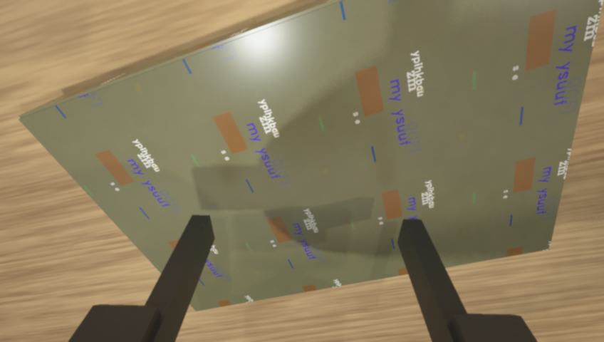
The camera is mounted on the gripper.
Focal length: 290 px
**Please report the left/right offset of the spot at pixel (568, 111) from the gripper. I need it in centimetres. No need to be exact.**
9 cm to the right.

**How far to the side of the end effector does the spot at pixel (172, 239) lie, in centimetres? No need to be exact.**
7 cm to the left.

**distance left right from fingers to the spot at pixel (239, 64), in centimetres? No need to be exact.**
2 cm to the left.

